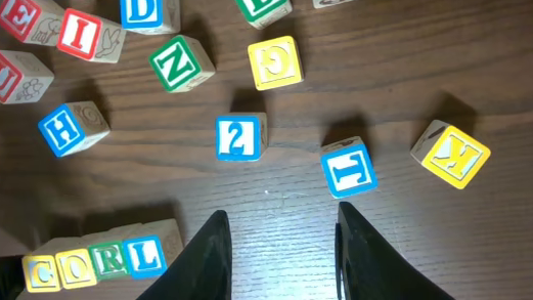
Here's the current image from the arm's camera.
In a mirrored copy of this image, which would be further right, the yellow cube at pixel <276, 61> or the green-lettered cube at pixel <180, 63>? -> the green-lettered cube
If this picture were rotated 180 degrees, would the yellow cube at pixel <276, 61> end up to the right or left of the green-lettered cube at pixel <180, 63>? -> left
